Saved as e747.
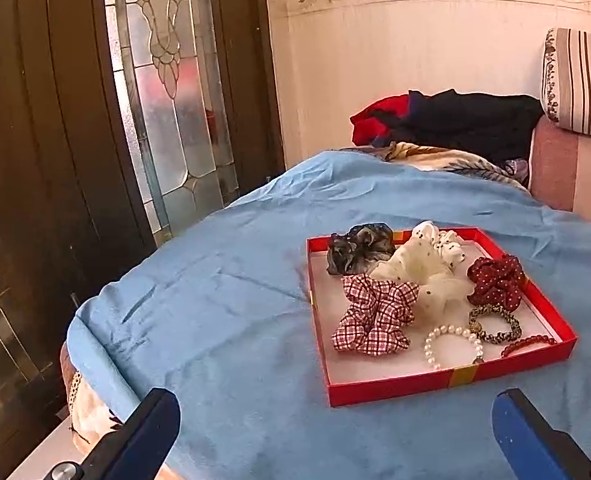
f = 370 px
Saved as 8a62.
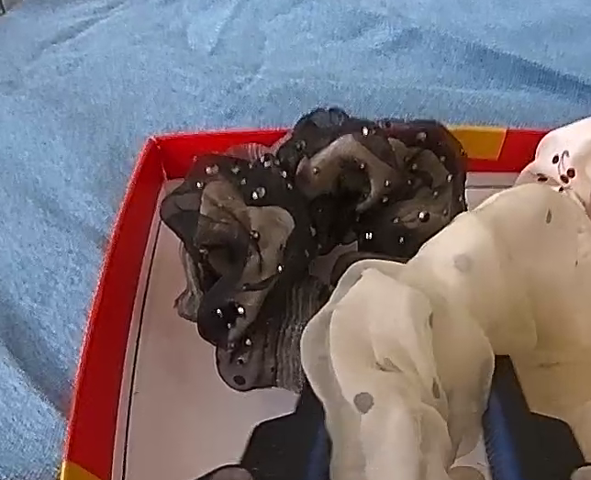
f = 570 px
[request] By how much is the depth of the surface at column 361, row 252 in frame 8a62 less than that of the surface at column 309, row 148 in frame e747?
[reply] 1234 millimeters.
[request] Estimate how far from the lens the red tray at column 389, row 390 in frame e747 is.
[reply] Around 290 millimeters.
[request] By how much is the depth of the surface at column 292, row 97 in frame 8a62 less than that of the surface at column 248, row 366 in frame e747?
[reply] 82 millimeters.
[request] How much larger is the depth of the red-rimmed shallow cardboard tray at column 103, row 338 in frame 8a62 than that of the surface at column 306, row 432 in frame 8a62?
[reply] Around 68 millimeters.
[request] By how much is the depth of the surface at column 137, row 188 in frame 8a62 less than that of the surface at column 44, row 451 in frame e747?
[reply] 302 millimeters.
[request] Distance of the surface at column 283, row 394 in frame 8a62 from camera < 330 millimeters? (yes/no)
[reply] Yes.
